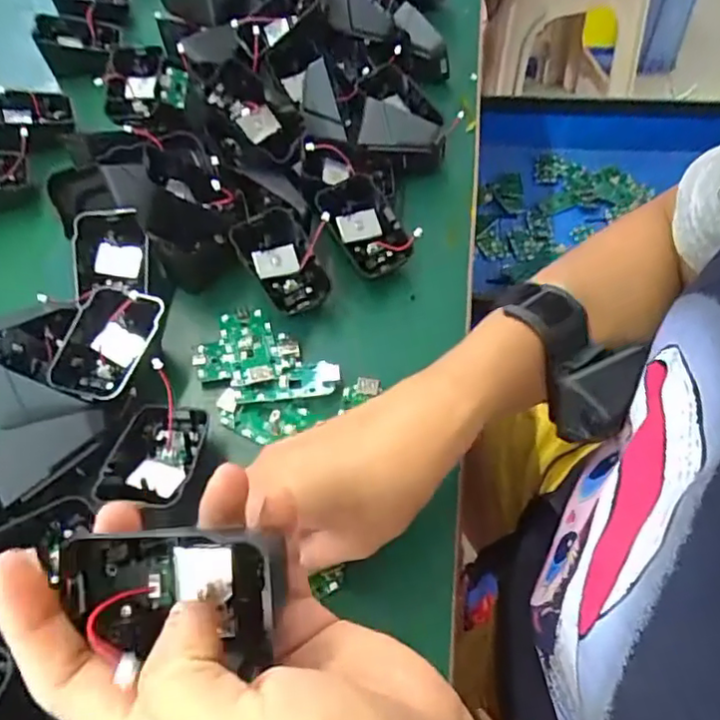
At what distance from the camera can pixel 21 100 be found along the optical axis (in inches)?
20.16

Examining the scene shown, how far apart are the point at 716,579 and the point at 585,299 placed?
20.1 centimetres

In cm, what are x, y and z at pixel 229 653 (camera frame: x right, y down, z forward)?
(-4.0, 9.1, 18.9)

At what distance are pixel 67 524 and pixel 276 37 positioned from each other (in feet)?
1.340

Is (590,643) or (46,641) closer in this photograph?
(46,641)

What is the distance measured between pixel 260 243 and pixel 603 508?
27.2cm

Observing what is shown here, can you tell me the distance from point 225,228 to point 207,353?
85 mm

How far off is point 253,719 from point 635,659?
0.118m

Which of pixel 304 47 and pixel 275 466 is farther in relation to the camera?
pixel 304 47

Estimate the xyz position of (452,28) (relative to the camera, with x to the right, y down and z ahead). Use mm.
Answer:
(99, -354, 665)

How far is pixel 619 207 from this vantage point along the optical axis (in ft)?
2.772

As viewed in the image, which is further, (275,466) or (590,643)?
(275,466)

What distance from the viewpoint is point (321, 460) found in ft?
0.886

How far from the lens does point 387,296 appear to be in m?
0.413

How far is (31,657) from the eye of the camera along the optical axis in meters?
0.173

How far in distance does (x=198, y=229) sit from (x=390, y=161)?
0.154m

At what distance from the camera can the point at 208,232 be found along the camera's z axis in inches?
16.31

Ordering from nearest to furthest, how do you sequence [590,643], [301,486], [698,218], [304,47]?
[590,643], [301,486], [698,218], [304,47]

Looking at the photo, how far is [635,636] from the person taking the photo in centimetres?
18.6

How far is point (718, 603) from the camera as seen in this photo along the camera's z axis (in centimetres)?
16.7

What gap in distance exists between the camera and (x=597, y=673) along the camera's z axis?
20.1 cm

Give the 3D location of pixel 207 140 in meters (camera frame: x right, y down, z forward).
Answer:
(-0.108, -0.157, 0.450)

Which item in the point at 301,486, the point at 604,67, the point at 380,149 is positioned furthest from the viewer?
the point at 604,67
